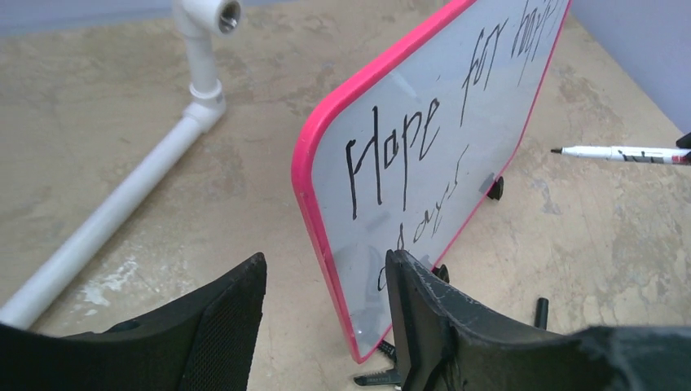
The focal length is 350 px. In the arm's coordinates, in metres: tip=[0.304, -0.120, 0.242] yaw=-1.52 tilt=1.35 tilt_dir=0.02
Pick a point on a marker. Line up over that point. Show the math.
Marker: at (620, 154)
Going straight down, the gripper lands at: (325, 273)
Error right in the image ≈ 0.192 m
Error up in the image ≈ 0.087 m
Image right, in the arm's axes = (cos(yaw), sin(yaw)) = (cos(-1.52), sin(-1.52)) = (0.051, -0.999)
Image up, in the arm's axes = (-sin(yaw), cos(yaw)) = (0.999, 0.051)
Move = error right × image right + error up × image up = 0.192 × (0.051, -0.999) + 0.087 × (0.999, 0.051) = (0.097, -0.187) m
Target = tip + move = (0.304, -0.120) + (0.097, -0.187) = (0.401, -0.307) m
Distance to move = √(0.097² + (-0.187)²) = 0.211 m
Already lined up (within 0.02 m)? 0.211 ≥ 0.02, so no
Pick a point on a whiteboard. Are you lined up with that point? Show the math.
Whiteboard: at (409, 142)
Going straight down, the gripper lands at: (325, 273)
Error right in the image ≈ 0.037 m
Error up in the image ≈ 0.063 m
Image right, in the arm's axes = (cos(yaw), sin(yaw)) = (cos(-1.52), sin(-1.52)) = (0.051, -0.999)
Image up, in the arm's axes = (-sin(yaw), cos(yaw)) = (0.999, 0.051)
Move = error right × image right + error up × image up = 0.037 × (0.051, -0.999) + 0.063 × (0.999, 0.051) = (0.065, -0.034) m
Target = tip + move = (0.304, -0.120) + (0.065, -0.034) = (0.369, -0.154) m
Distance to move = √(0.065² + (-0.034)²) = 0.073 m
Lined up (within 0.02 m)? 0.073 ≥ 0.02, so no
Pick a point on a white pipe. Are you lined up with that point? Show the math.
White pipe: at (59, 269)
Going straight down, the gripper lands at: (325, 273)
Error right in the image ≈ -0.218 m
Error up in the image ≈ 0.040 m
Image right, in the arm's axes = (cos(yaw), sin(yaw)) = (cos(-1.52), sin(-1.52)) = (0.051, -0.999)
Image up, in the arm's axes = (-sin(yaw), cos(yaw)) = (0.999, 0.051)
Move = error right × image right + error up × image up = -0.218 × (0.051, -0.999) + 0.040 × (0.999, 0.051) = (0.029, 0.220) m
Target = tip + move = (0.304, -0.120) + (0.029, 0.220) = (0.333, 0.100) m
Distance to move = √(0.029² + 0.220²) = 0.222 m
Lined up (within 0.02 m)? 0.222 ≥ 0.02, so no
